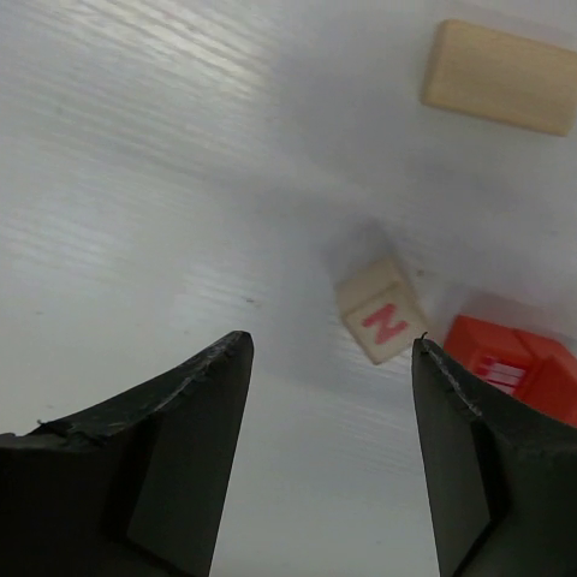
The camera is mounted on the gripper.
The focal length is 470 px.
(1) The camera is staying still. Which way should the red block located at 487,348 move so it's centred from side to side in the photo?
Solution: Left
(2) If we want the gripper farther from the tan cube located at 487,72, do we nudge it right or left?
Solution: Left
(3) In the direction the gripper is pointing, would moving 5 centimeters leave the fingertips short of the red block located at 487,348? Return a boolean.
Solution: False
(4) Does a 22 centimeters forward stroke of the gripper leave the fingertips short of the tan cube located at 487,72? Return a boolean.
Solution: False
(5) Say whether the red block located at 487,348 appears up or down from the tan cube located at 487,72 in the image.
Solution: Down
